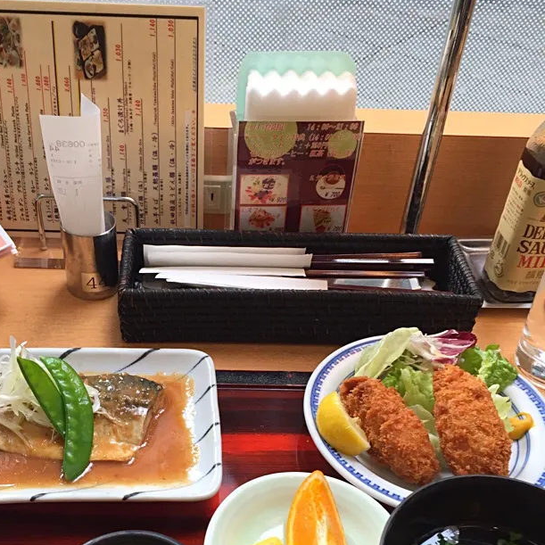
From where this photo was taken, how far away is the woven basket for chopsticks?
72.8 cm
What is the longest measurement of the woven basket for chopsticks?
27.7 cm
